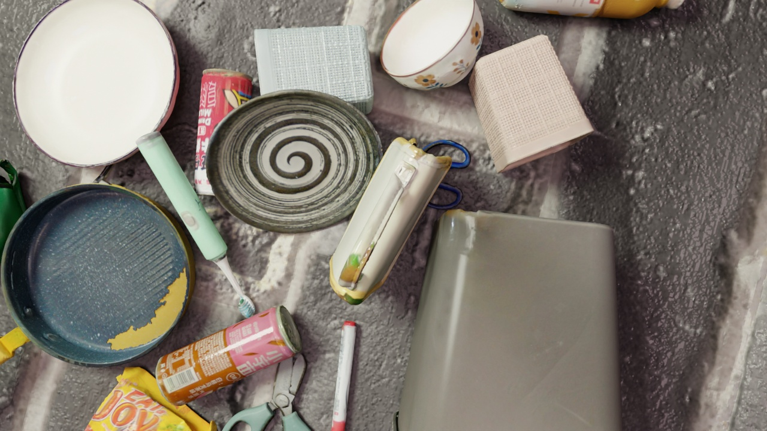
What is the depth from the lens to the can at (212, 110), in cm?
59.7
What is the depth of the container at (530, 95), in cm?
57.5
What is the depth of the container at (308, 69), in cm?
57.8
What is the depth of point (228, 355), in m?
0.566
